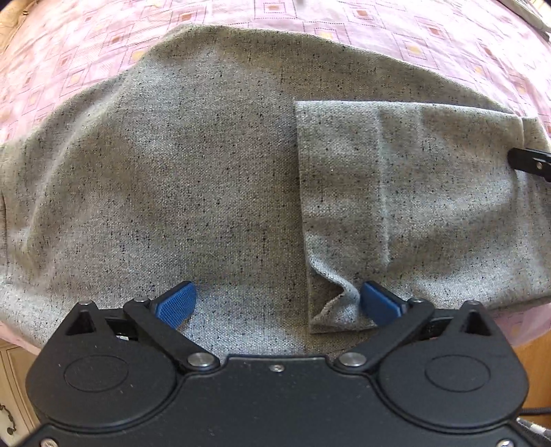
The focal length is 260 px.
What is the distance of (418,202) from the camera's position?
0.448 ft

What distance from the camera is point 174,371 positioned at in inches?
2.11

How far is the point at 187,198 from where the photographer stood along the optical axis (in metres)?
0.136

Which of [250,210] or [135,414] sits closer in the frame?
[135,414]

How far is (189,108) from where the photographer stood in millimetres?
143

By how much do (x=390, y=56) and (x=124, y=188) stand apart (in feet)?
0.716

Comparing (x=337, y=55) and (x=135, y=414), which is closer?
(x=135, y=414)

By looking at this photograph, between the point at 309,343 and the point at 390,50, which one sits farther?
the point at 390,50

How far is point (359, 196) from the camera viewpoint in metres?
0.134

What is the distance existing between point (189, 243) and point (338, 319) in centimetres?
9.0

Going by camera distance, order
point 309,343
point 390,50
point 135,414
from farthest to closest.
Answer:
point 390,50 → point 309,343 → point 135,414

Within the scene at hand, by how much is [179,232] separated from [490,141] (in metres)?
0.229

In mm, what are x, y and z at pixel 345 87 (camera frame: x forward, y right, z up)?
(147, 44, 90)

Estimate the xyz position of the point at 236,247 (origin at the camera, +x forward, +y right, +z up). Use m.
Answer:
(0.135, -0.022, -0.011)

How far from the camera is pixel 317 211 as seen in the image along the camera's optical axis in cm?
13.5

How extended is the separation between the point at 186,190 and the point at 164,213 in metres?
0.019

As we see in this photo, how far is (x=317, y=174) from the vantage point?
5.31 inches

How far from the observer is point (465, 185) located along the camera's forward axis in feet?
0.451

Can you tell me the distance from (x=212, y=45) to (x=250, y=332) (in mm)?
195

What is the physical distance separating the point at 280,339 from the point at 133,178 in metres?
0.128

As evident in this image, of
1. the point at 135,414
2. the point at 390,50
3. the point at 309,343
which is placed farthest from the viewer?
the point at 390,50

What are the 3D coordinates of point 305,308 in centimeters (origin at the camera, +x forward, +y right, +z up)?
(13.6, 1.5, -4.5)

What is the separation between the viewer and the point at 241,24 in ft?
0.539
